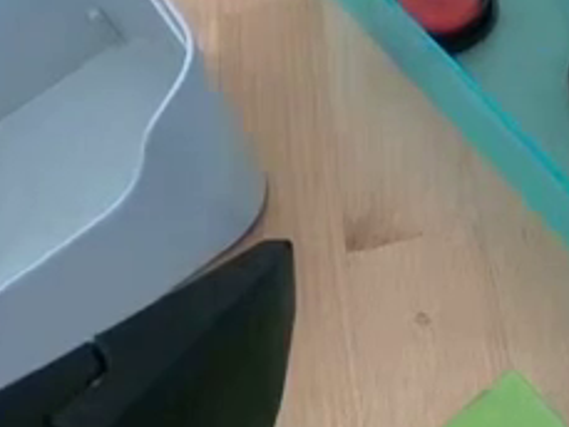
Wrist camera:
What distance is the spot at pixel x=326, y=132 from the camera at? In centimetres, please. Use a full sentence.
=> From the lens, the spot at pixel x=326, y=132 is about 31.0 cm away.
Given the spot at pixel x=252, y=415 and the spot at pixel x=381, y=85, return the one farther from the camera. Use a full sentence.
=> Between the spot at pixel x=252, y=415 and the spot at pixel x=381, y=85, the object deeper in the scene is the spot at pixel x=381, y=85.
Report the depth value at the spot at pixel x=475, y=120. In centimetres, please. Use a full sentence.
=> The distance between the lens and the spot at pixel x=475, y=120 is 24.3 cm.
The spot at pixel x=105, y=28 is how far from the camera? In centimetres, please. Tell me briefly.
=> The spot at pixel x=105, y=28 sits 36.3 cm from the camera.
